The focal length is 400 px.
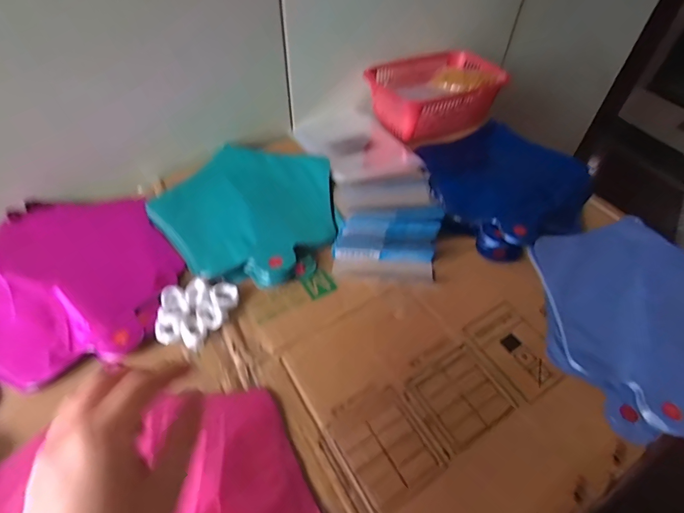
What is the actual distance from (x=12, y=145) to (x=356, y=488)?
686 millimetres

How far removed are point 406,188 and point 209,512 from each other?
16.68 inches

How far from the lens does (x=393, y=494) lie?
0.318m

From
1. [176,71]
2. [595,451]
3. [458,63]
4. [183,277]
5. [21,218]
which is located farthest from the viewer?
[458,63]

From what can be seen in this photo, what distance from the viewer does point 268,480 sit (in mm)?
311

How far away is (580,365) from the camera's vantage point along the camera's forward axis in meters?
0.388

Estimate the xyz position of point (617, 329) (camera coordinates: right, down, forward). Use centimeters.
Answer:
(29.6, 7.8, 42.7)

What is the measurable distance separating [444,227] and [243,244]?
9.88 inches

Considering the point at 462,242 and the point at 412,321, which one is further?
the point at 462,242

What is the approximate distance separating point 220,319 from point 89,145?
1.503ft

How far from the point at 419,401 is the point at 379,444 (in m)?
0.054

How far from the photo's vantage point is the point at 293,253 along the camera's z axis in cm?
45.2

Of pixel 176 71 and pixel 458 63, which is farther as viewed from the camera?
pixel 458 63

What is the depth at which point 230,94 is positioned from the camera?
644mm

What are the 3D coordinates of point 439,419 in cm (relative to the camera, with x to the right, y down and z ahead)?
(8.8, 14.6, 35.6)

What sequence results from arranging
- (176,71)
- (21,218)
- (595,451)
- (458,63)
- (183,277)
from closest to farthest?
(595,451) < (183,277) < (21,218) < (176,71) < (458,63)

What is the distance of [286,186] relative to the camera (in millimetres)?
550

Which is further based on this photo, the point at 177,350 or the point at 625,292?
the point at 625,292

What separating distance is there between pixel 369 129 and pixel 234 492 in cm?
57.6

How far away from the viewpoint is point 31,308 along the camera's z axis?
16.25 inches

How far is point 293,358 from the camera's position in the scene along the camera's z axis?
0.388m

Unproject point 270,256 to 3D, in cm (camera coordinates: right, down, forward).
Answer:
(-8.2, 0.0, 45.0)

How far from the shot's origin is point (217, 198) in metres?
0.524
